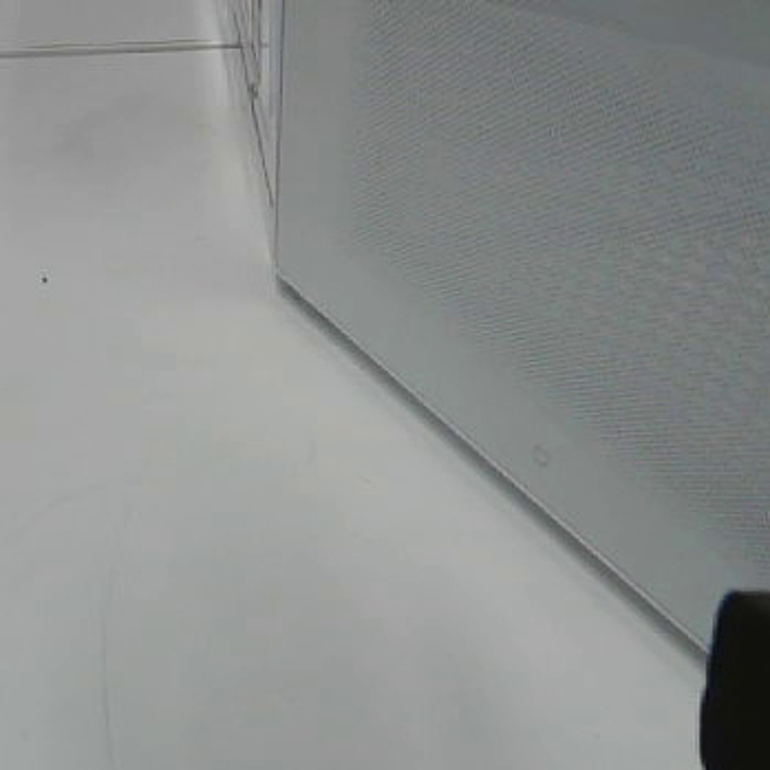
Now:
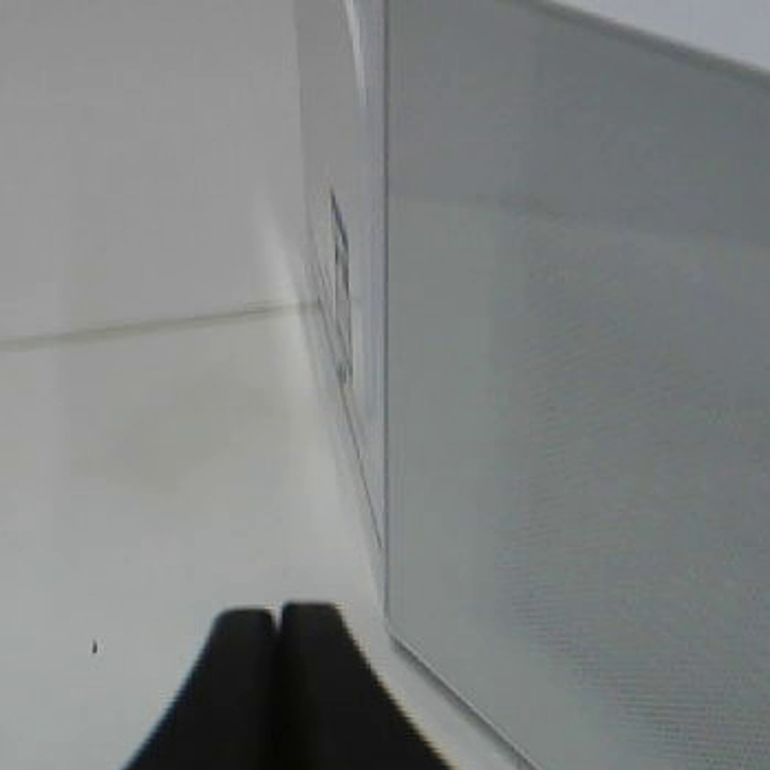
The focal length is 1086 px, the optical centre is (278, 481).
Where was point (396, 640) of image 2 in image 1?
[283, 283]
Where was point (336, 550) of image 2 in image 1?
[240, 227]
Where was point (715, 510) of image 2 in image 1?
[485, 113]
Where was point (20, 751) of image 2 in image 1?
out of view
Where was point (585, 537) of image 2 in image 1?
[410, 154]
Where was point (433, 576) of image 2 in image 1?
[309, 218]
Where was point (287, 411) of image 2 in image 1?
[207, 124]
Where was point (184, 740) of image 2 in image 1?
on the gripper
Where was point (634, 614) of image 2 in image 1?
[437, 210]
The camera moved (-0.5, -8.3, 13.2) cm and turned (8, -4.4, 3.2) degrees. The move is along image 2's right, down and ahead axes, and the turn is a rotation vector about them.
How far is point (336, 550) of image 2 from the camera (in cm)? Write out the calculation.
Same point in image 1: (240, 227)
Lens distortion: small
With the camera's turn undone = (240, 227) rotated by (-8, 4.4, -3.2) degrees = (314, 383)
Disparity in y = 383 - 550 = -167 px
Pixels from centre = 383 - 481 = -98 px
Depth = (focal length * move down - pixels from centre * move ahead) / disparity = (1086 * (-8.3) - (-98) * 13.2) / (-167) = (-9013.8 - (-1293.6)) / (-167) = -7720.2 / (-167) = 46.2 cm
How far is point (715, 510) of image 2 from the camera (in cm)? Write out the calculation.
Same point in image 1: (485, 113)
Lens distortion: small
With the camera's turn undone = (485, 113) rotated by (-8, 4.4, -3.2) degrees = (547, 258)
Disparity in y = 258 - 510 = -252 px
Pixels from centre = 258 - 481 = -223 px
Depth = (focal length * move down - pixels from centre * move ahead) / disparity = (1086 * (-8.3) - (-223) * 13.2) / (-252) = (-9013.8 - (-2943.6)) / (-252) = -6070.2 / (-252) = 24.1 cm
